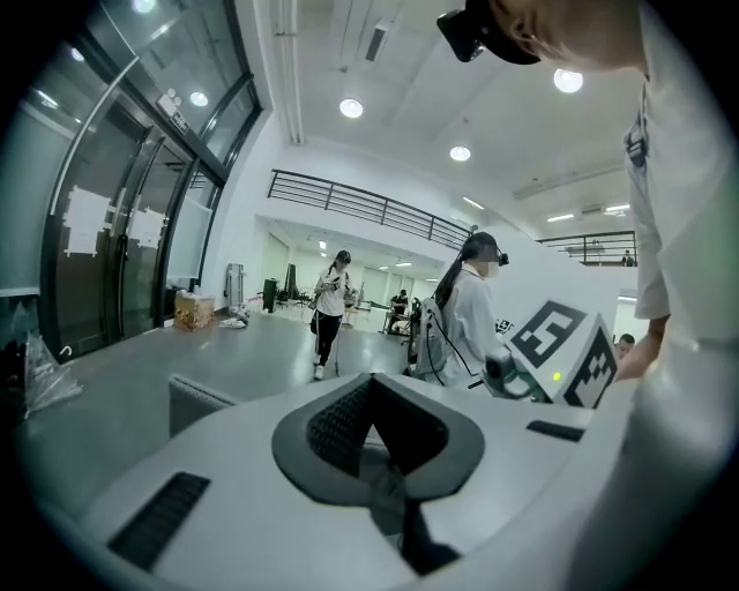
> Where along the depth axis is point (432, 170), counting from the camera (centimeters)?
466.5
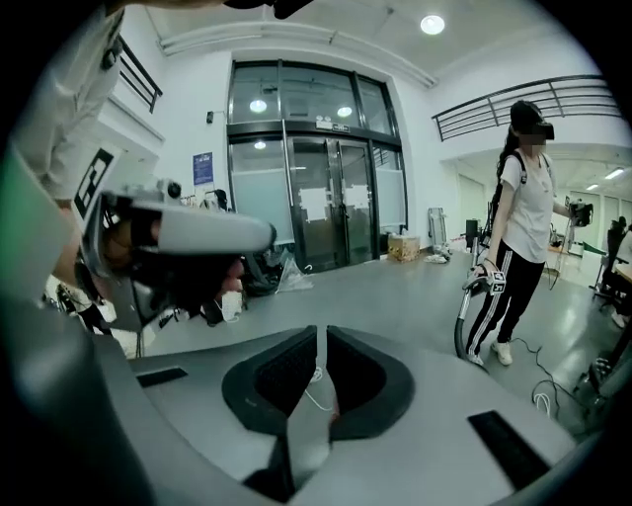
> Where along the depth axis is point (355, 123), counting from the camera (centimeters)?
256.8
